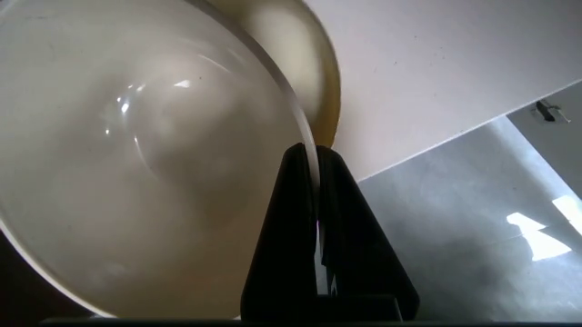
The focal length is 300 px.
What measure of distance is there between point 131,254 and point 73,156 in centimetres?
6.3

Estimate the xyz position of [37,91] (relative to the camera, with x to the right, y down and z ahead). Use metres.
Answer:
(-0.123, -0.035, 0.144)

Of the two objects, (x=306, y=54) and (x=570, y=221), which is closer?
(x=306, y=54)

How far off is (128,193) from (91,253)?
0.124 feet

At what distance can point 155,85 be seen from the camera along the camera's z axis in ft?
0.558

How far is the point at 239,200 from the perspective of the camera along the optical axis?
17.6 centimetres

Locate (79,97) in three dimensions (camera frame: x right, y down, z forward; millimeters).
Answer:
(-113, -35, 158)

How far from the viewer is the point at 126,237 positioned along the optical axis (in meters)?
0.168

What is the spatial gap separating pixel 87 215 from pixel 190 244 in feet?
0.189

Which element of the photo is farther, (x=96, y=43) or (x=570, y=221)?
(x=570, y=221)

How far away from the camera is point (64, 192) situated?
0.519 ft

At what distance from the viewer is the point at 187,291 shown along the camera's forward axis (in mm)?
154

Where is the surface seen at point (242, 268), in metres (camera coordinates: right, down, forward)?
(-0.025, 0.055, 0.154)

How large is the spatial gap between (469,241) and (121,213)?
57.8 centimetres

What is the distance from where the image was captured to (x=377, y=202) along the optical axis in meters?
0.589

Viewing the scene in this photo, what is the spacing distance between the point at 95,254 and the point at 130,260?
1.8 cm

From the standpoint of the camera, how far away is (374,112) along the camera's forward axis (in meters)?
0.171

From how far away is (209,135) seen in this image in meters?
0.176

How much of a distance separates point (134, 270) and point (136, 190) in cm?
4.7

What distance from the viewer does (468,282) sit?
0.549 meters

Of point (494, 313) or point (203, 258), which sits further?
point (494, 313)
